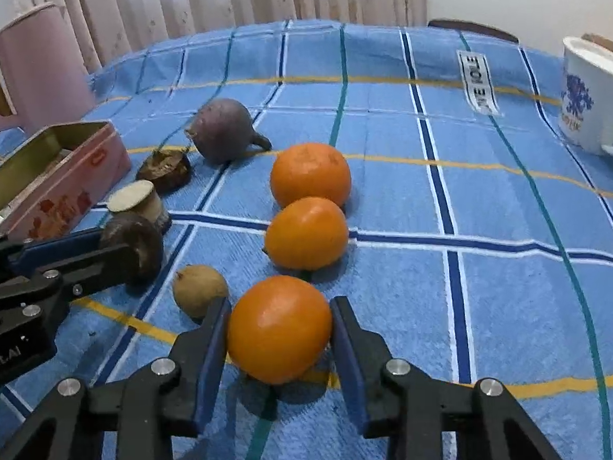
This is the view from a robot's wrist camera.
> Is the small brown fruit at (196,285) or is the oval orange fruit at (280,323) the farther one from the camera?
That would be the small brown fruit.
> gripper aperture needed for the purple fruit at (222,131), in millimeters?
roughly 45 mm
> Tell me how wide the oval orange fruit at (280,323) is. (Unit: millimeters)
Approximately 33 mm.
